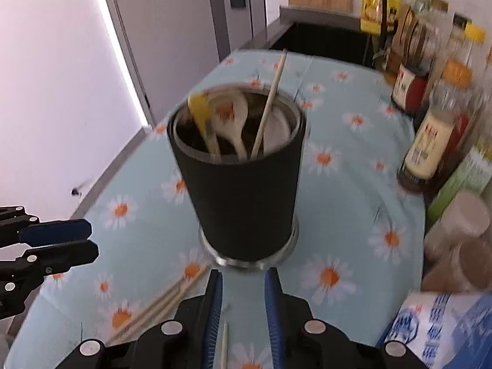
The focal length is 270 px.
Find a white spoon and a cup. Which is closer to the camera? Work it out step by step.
White spoon: at (230, 108), depth ≈ 23.1 cm
Cup: at (243, 202), depth ≈ 20.0 cm
Compare the depths: 20.0 < 23.1
Answer: cup
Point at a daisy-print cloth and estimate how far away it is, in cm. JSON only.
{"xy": [356, 259], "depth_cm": 28.6}
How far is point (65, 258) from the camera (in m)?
0.148
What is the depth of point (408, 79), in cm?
38.3
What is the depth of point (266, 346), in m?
0.243
